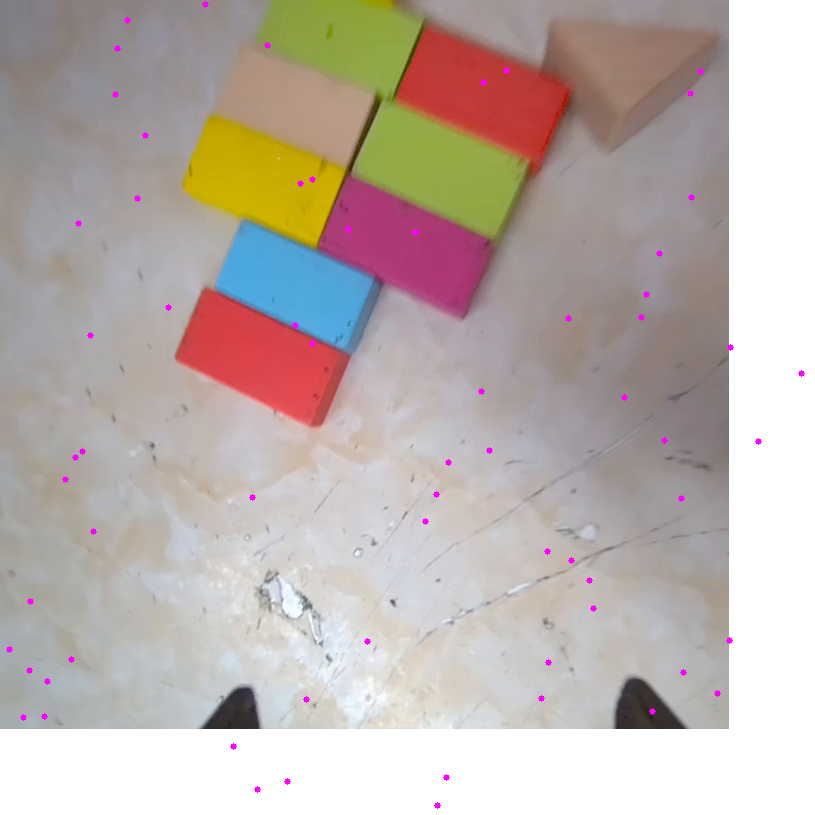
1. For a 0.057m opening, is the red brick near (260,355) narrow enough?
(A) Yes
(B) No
A
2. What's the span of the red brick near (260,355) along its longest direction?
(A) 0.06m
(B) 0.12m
A
